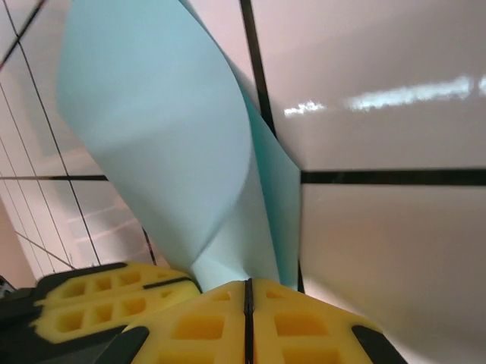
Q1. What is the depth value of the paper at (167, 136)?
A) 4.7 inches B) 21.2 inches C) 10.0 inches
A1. A

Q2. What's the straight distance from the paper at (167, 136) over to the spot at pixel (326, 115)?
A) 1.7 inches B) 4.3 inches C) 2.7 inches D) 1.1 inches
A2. C

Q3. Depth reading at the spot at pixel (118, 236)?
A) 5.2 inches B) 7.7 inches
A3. B

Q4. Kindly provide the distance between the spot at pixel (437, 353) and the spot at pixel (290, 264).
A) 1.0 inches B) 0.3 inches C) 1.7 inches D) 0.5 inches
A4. C

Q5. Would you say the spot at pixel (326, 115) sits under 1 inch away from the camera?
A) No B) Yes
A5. A

